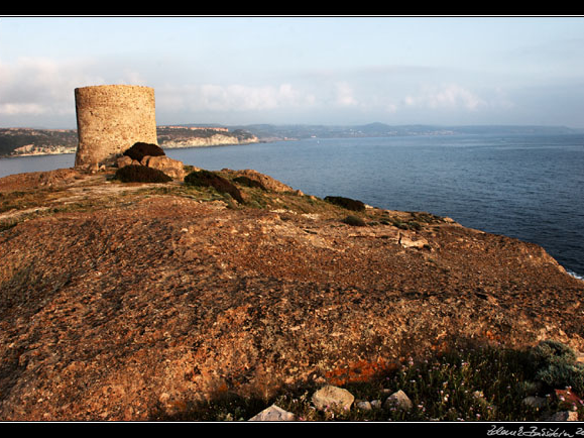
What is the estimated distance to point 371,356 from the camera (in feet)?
18.9

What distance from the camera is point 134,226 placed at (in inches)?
425

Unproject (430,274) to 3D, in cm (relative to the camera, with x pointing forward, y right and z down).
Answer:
(978, 353, 140)

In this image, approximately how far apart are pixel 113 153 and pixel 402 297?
24119 mm

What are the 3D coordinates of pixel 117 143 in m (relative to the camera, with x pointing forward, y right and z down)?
(26.02, -11.70, -5.04)

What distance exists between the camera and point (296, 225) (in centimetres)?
1288

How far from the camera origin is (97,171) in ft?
76.0

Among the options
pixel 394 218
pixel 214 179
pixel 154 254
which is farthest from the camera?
pixel 394 218

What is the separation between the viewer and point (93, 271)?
8156 millimetres

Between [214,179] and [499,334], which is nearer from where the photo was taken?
[499,334]

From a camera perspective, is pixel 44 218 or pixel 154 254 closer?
pixel 154 254

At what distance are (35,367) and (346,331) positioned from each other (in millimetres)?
4352

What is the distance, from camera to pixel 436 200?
4768 centimetres

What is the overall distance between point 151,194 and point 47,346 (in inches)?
458

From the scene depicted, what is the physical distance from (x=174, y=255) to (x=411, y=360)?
5.56 meters

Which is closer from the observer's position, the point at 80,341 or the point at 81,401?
the point at 81,401

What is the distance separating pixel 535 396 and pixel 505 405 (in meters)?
0.48

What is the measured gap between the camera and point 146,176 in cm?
2022

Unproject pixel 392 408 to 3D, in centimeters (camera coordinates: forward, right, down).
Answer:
(450, 118, 222)

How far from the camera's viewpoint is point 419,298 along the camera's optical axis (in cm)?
733

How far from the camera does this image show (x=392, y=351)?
5899 millimetres

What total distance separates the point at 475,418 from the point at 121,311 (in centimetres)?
535

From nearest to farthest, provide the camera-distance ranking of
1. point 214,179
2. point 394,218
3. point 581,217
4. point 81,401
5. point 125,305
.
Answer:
1. point 81,401
2. point 125,305
3. point 214,179
4. point 394,218
5. point 581,217
